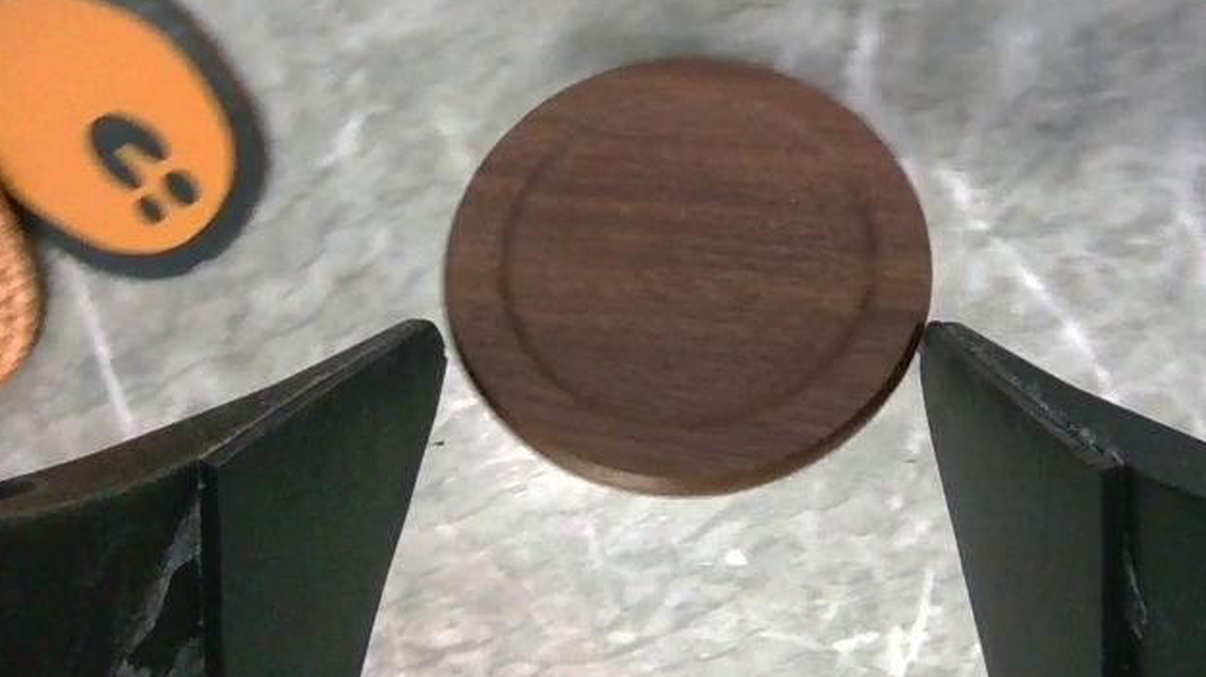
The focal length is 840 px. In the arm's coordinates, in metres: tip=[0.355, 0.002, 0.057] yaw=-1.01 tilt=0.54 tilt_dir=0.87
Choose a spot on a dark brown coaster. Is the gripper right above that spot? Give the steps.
Dark brown coaster: at (687, 245)
Where the gripper would land: (679, 336)
Offset right in the picture ≈ 0.002 m
Offset up in the picture ≈ 0.018 m
Picture right, in the arm's axes = (cos(yaw), sin(yaw)) = (cos(-1.01), sin(-1.01)) = (0.532, -0.847)
Picture up, in the arm's axes = (-sin(yaw), cos(yaw)) = (0.847, 0.532)
Move = offset right * picture right + offset up * picture up = 0.002 * (0.532, -0.847) + 0.018 * (0.847, 0.532) = (0.016, 0.008) m
Target = tip + move = (0.355, 0.002) + (0.016, 0.008) = (0.371, 0.010) m
Distance to move = sqrt(0.016^2 + 0.008^2) = 0.018 m
Lined up (within 0.02 m)? 0.018 < 0.02, so yes
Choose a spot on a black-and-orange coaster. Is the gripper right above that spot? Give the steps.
Black-and-orange coaster: at (85, 85)
Where the gripper would land: (679, 336)
Offset right in the picture ≈ -0.159 m
Offset up in the picture ≈ 0.033 m
Picture right, in the arm's axes = (cos(yaw), sin(yaw)) = (cos(-1.01), sin(-1.01)) = (0.532, -0.847)
Picture up, in the arm's axes = (-sin(yaw), cos(yaw)) = (0.847, 0.532)
Move = offset right * picture right + offset up * picture up = -0.159 * (0.532, -0.847) + 0.033 * (0.847, 0.532) = (-0.057, 0.152) m
Target = tip + move = (0.355, 0.002) + (-0.057, 0.152) = (0.298, 0.154) m
Distance to move = sqrt((-0.057)^2 + 0.152^2) = 0.162 m
Lined up (within 0.02 m)? 0.162 >= 0.02, so no
